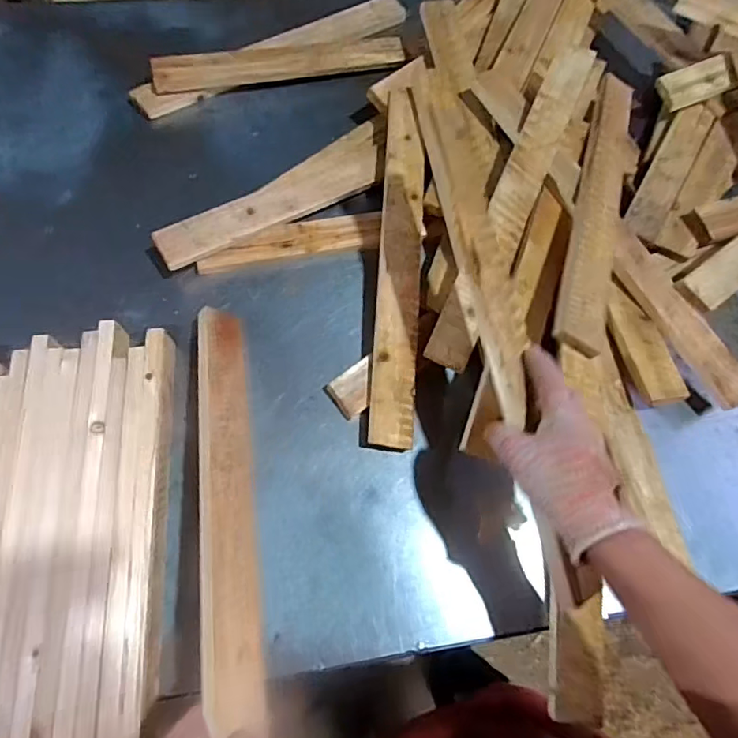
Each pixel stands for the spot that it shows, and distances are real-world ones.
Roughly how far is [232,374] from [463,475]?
28.4 cm

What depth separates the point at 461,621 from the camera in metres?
0.567

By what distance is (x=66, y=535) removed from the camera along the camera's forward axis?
1.733ft

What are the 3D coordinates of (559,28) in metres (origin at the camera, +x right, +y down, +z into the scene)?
(0.301, -0.540, 0.830)

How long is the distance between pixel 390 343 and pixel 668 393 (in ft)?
1.074

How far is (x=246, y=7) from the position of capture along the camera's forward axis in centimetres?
89.4

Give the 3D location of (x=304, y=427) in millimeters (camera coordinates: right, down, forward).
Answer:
(-76, 67, 633)

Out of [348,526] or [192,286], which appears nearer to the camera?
[348,526]

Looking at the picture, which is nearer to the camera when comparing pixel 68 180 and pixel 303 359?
pixel 303 359

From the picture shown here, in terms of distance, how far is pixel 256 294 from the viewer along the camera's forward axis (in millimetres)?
687

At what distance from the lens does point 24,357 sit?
23.24 inches

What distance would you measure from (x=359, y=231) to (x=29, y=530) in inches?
19.78

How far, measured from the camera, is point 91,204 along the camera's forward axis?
28.51 inches

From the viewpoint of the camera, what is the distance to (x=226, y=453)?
540 mm

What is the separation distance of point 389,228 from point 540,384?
11.87 inches

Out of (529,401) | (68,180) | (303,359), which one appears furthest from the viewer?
(68,180)

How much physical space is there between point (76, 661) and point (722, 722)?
50.9 centimetres

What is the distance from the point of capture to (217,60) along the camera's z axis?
0.783 m

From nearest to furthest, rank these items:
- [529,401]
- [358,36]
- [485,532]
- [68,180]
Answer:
[529,401]
[485,532]
[68,180]
[358,36]

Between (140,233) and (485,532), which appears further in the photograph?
(140,233)

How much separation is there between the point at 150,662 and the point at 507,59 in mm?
883

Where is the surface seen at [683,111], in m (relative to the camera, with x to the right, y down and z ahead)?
(0.478, -0.393, 0.805)

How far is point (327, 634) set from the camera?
1.827 ft
